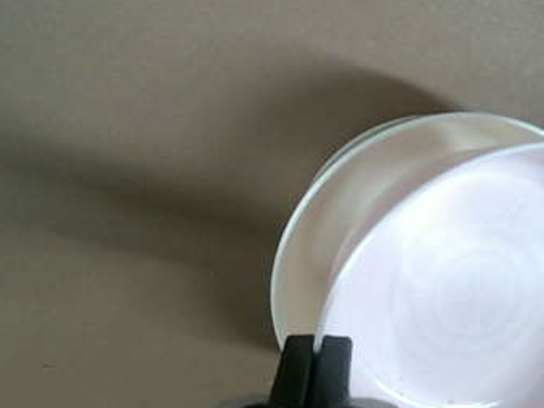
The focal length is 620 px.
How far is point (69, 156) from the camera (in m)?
0.21
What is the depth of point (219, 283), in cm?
23.5
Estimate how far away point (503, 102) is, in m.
0.23
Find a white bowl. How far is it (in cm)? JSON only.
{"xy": [329, 211], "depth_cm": 22.5}
